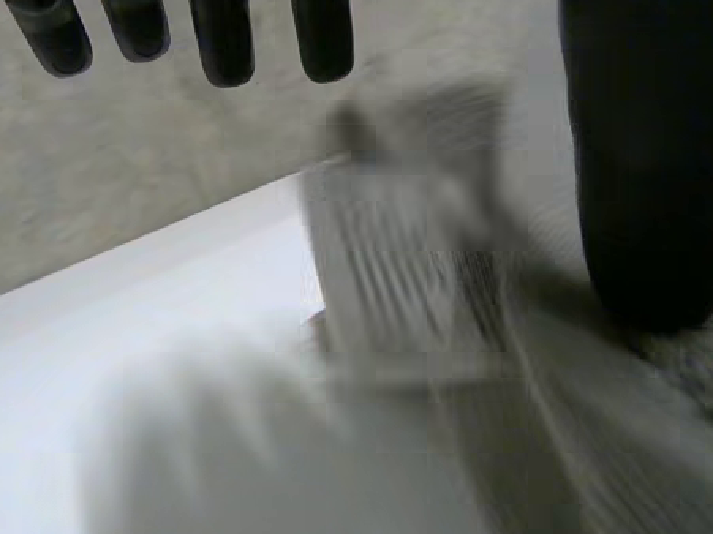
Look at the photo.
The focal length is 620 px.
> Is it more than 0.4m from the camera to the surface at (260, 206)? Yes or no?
yes
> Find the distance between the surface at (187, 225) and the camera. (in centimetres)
55.8cm
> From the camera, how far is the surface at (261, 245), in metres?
0.466m
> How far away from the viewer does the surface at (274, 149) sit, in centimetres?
60.9cm
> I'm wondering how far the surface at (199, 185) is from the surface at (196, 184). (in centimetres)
0.3cm
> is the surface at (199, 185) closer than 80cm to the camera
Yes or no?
yes
